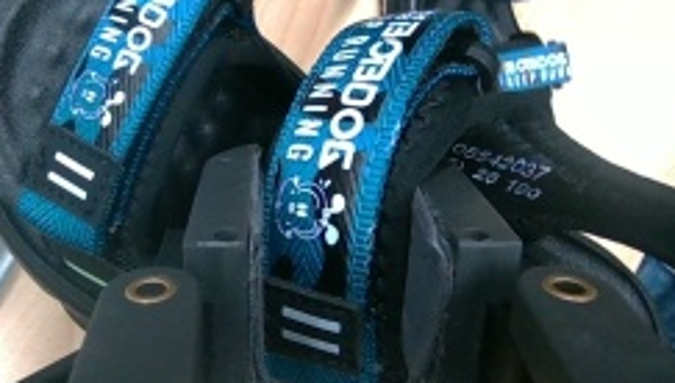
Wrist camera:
The camera is separated from the point at (x=20, y=353) by 29.4 cm.
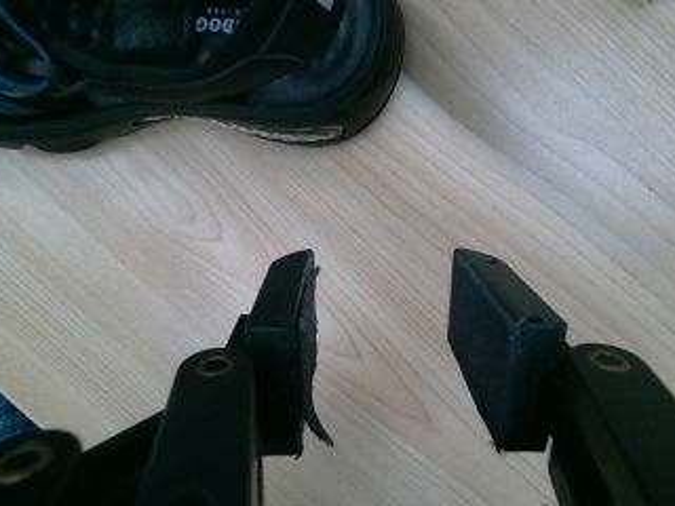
The camera is separated from the point at (x=338, y=412) by 19.3 cm.
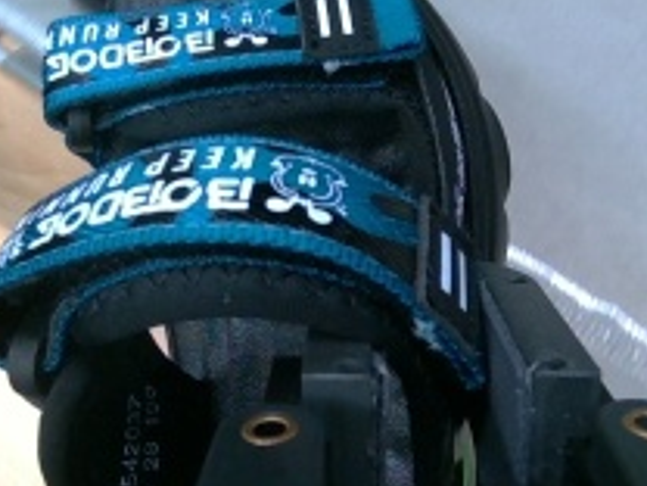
The camera is separated from the point at (x=293, y=313) by 8.1 cm.
